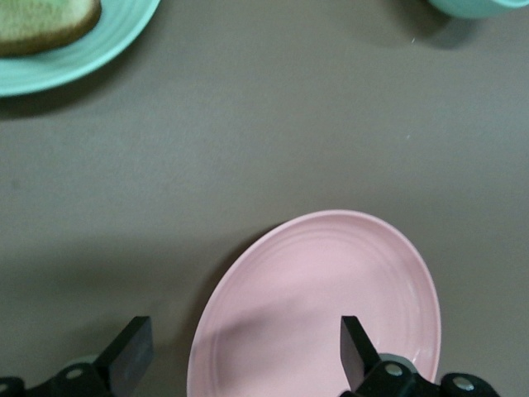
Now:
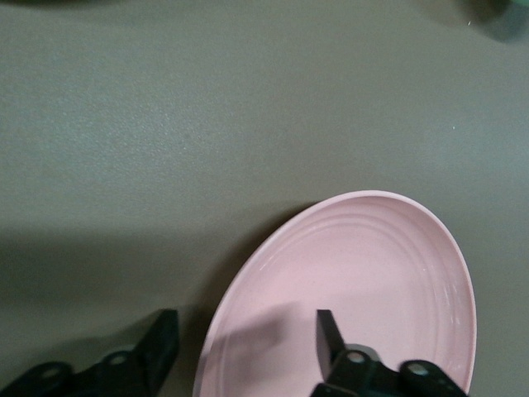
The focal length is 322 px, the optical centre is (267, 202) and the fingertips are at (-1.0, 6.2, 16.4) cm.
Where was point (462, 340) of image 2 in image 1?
[429, 326]
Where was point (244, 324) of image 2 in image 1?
[231, 323]
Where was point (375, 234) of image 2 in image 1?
[338, 243]
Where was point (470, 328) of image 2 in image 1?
[434, 315]
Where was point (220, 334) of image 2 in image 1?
[209, 333]
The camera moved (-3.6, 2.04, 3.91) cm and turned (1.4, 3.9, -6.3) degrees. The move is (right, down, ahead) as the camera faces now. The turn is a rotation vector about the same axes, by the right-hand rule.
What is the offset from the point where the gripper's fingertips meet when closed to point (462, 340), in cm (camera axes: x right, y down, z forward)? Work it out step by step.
Same point in image 1: (429, 326)
Lens distortion: small
Corrected for the turn = (429, 326) rotated by (-1.4, -3.9, 6.3) degrees = (389, 347)
Shift in x = 389 - 462 = -73 px
Pixels from centre = 389 - 267 = 122 px
Depth = (focal length × move right - pixels from centre × move ahead) / shift = (322 × (-3.6) - 122 × 3.91) / (-73) = (-1159.2 - 477.02) / (-73) = -1636.22 / (-73) = 22.4 cm
Right of the camera ≈ 13.8 cm
Down from the camera ≈ 9.8 cm
From the fingertips = (right, down, depth) - fingertips = (13.8, 9.8, 22.4) - (-1.0, 6.2, 16.4) = (14.8, 3.6, 6.0) cm
Would the fingertips close on that exact spot? no
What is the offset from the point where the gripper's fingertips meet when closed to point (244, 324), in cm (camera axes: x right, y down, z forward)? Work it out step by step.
Same point in image 1: (231, 323)
Lens distortion: small
Corrected for the turn = (231, 323) rotated by (-1.4, -3.9, 6.3) degrees = (194, 327)
Shift in x = 194 - 244 = -50 px
Pixels from centre = 194 - 267 = -73 px
Depth = (focal length × move right - pixels from centre × move ahead) / shift = (322 × (-3.6) - (-73) × 3.91) / (-50) = (-1159.2 - (-285.43)) / (-50) = -873.77 / (-50) = 17.5 cm
Right of the camera = (x - centre x) × depth / focal length = (244 - 267) × 17.5 / 322 = -1.2 cm
Down from the camera = (y - centre y) × depth / focal length = (324 - 202) × 17.5 / 322 = 6.6 cm
From the fingertips = (right, down, depth) - fingertips = (-1.2, 6.6, 17.5) - (-1.0, 6.2, 16.4) = (-0.2, 0.4, 1.1) cm
Would the fingertips close on that exact spot? maybe
